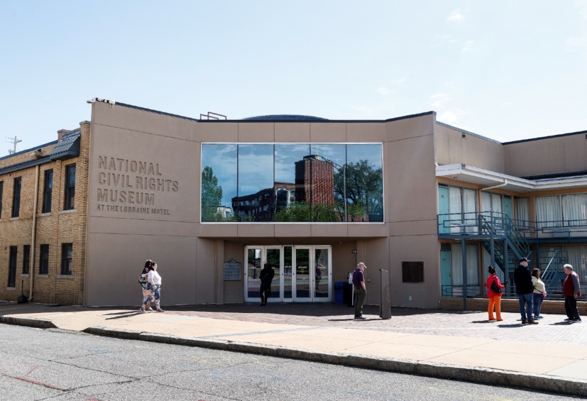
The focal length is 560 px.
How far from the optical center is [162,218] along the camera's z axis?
21875mm

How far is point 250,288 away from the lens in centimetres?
2400

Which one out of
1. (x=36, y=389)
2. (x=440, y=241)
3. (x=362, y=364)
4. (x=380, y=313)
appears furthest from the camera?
(x=440, y=241)

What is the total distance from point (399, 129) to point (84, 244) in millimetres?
12976

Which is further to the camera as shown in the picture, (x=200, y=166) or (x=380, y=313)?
(x=200, y=166)

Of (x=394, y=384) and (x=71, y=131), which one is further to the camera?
(x=71, y=131)

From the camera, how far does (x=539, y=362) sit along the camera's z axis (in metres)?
8.64

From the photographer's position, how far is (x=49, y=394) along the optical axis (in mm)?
6902

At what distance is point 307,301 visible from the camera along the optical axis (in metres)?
24.0

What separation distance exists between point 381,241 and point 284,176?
15.6ft

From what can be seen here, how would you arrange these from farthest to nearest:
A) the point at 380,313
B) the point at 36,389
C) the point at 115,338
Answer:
the point at 380,313, the point at 115,338, the point at 36,389

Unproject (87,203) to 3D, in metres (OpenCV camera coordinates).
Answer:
(-7.55, 0.10, 20.31)

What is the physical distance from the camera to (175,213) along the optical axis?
72.8ft

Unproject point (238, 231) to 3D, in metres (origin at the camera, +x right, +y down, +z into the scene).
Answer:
(-2.23, 1.27, 22.34)

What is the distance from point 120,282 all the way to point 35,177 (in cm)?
686

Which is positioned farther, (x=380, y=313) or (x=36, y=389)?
(x=380, y=313)

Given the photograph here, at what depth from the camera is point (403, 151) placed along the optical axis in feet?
73.7

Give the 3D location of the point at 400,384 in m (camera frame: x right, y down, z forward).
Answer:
(1.51, 2.61, 7.88)

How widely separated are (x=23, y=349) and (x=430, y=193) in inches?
611

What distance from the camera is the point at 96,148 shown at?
2053 cm

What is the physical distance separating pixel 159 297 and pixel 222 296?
416 cm

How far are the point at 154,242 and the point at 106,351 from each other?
1123 cm

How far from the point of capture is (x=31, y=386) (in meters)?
7.31
